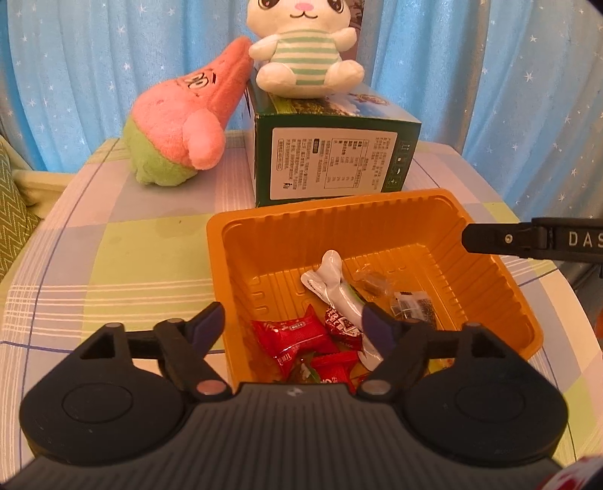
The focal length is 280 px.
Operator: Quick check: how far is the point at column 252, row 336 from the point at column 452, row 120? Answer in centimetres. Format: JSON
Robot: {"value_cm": 64.7}
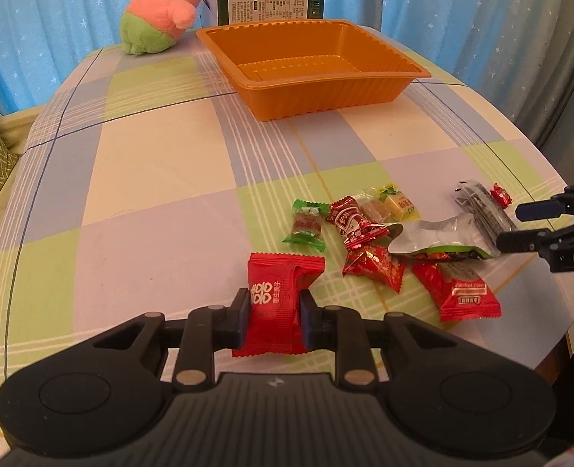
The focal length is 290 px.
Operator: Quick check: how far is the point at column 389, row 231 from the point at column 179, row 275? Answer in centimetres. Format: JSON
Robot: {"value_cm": 15.5}
